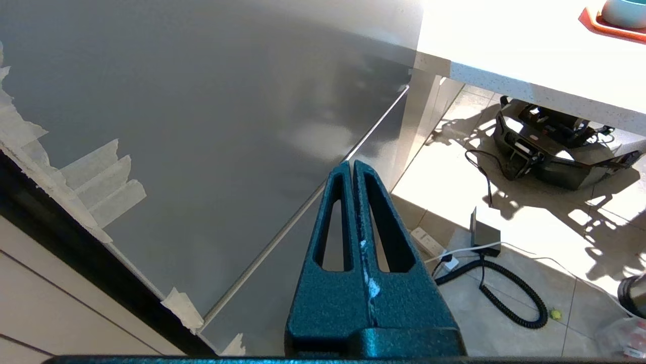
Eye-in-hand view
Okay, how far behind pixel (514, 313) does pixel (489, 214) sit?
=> 0.23 metres
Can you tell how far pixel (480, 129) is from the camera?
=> 1.83 metres
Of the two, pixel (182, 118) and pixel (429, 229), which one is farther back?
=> Pixel (429, 229)
